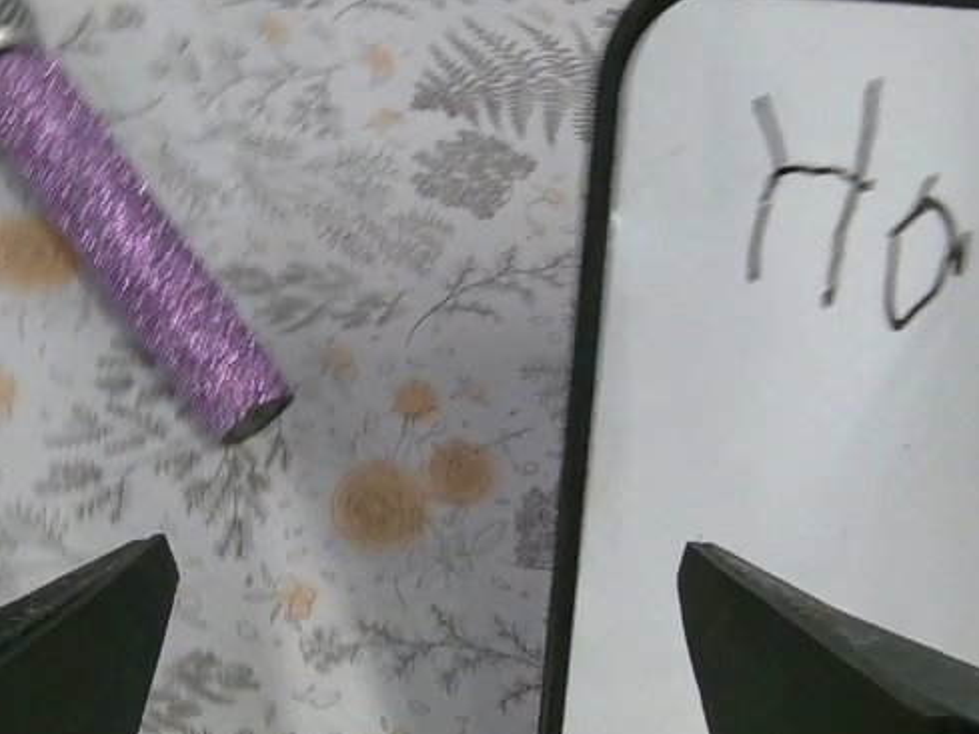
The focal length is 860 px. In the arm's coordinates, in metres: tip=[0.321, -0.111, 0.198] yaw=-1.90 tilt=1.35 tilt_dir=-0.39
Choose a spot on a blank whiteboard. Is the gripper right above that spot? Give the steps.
Blank whiteboard: pixel (927, 365)
Spot straight below the gripper: (273, 729)
Offset right in the image ~ 0.153 m
Offset up in the image ~ 0.081 m
Image right, in the arm's axes = (cos(yaw), sin(yaw)) = (cos(-1.90), sin(-1.90)) = (-0.323, -0.946)
Image up, in the arm's axes = (-sin(yaw), cos(yaw)) = (0.946, -0.323)
Move = offset right * image right + offset up * image up = 0.153 * (-0.323, -0.946) + 0.081 * (0.946, -0.323) = (0.027, -0.171) m
Target = tip + move = (0.321, -0.111) + (0.027, -0.171) = (0.348, -0.282) m
Distance to move = sqrt(0.027**2 + (-0.171)**2) = 0.173 m
Lined up (within 0.02 m)? 0.173 >= 0.02, so no
